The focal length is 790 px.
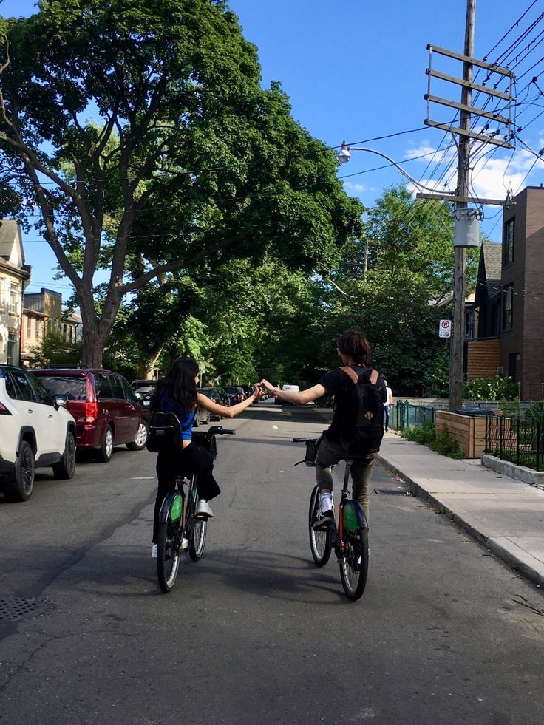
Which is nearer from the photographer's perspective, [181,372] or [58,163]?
[181,372]

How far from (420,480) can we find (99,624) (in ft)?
26.8

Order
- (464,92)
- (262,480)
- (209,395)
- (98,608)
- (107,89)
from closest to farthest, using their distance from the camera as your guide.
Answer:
(98,608) → (262,480) → (464,92) → (107,89) → (209,395)

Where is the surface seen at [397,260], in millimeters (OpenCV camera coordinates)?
(9332, -7597, 58719)

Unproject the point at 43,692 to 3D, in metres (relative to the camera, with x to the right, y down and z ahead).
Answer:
(-1.16, 1.68, 4.02)

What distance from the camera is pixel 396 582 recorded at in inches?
256

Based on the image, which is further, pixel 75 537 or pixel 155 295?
pixel 155 295

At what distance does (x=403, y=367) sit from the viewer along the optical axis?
122 feet

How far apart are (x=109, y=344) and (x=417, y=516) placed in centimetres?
3362

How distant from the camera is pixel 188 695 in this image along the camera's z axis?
4012 millimetres

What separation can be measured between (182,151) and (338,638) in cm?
2437

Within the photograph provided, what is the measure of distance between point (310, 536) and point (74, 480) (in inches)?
264

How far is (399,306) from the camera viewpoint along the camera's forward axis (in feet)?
128

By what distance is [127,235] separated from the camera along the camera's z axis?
29312mm

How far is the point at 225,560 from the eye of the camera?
23.2 feet

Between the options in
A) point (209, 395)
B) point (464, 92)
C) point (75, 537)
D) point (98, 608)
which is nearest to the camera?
point (98, 608)

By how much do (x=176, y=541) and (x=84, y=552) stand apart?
172 centimetres

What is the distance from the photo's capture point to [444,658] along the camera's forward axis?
470cm

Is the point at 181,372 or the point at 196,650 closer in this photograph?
the point at 196,650

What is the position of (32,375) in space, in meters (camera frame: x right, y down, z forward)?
(-3.55, 0.20, 11.70)

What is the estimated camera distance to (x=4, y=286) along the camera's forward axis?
46.4 metres

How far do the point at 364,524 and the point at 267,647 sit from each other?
1.24 m

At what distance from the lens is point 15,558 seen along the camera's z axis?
6.98 m
